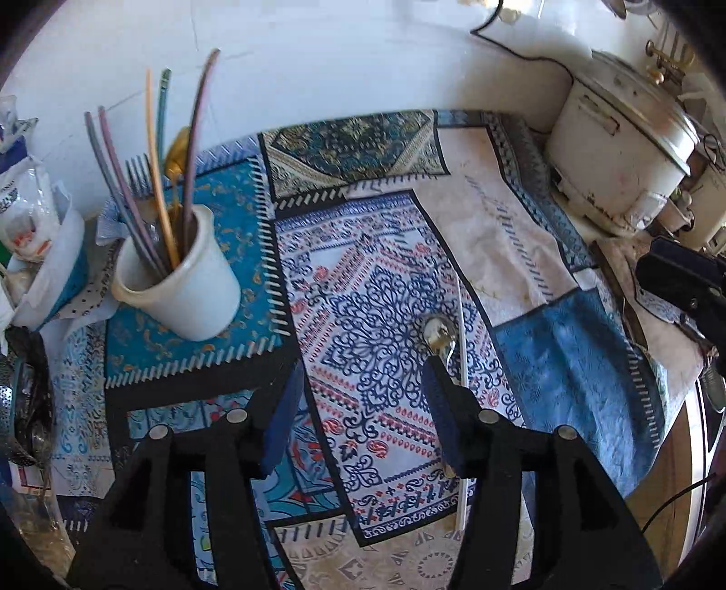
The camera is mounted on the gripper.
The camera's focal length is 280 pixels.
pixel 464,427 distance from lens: 7.3 centimetres
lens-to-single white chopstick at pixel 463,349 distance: 22.7 centimetres
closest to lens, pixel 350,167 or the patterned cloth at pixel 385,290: the patterned cloth at pixel 385,290
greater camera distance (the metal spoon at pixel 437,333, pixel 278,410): the metal spoon at pixel 437,333
